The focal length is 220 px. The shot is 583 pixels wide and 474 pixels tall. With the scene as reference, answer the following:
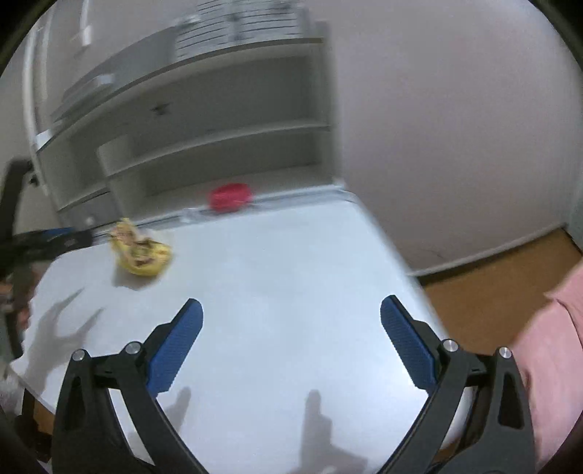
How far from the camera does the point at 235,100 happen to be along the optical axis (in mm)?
434

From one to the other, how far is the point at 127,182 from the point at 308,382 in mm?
567

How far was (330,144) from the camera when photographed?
438mm

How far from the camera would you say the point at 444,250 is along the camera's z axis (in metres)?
0.824

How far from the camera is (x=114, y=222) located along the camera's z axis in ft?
1.394

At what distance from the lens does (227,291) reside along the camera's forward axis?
0.236 m

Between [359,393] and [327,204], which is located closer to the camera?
[359,393]

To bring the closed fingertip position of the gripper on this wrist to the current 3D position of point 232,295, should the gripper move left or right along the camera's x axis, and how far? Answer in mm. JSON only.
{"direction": "left", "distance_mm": 64}

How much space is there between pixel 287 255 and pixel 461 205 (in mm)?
809

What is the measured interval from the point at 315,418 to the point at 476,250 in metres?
1.209

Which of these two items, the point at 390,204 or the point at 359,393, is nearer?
the point at 359,393

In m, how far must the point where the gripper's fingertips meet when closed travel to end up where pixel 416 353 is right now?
0.077

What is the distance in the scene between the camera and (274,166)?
0.548m

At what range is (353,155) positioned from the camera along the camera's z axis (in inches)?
21.47

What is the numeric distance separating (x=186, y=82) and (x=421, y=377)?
60.3cm

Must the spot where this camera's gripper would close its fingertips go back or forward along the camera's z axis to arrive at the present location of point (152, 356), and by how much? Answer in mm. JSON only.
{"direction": "back", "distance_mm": 69}

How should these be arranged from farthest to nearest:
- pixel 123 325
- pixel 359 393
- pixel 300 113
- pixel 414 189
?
pixel 414 189, pixel 300 113, pixel 123 325, pixel 359 393

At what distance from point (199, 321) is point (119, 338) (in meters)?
0.183

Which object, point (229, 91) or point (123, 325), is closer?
point (123, 325)

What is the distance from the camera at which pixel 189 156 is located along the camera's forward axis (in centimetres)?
49.5

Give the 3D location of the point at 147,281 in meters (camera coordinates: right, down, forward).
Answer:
(-0.196, 0.054, 0.257)

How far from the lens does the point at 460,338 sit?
0.662 meters

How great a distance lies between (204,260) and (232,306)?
0.310 ft

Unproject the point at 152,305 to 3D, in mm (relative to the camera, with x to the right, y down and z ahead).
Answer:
(-166, 76, 224)

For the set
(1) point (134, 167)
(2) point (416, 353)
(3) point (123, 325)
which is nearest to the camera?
(2) point (416, 353)

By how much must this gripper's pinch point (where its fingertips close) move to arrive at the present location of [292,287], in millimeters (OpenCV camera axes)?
(1, 11, 106)

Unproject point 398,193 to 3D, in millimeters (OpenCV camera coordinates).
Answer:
(333, -152, 630)
